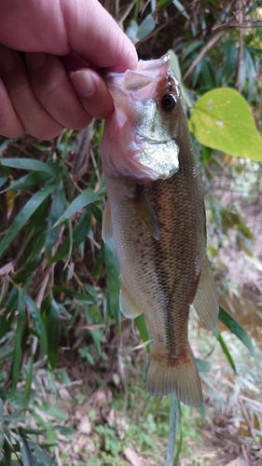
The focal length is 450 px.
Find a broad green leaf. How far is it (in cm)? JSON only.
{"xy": [19, 341], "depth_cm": 39.7}
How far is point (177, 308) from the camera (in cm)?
30.2
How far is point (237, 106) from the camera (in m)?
0.364
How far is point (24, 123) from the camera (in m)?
0.309
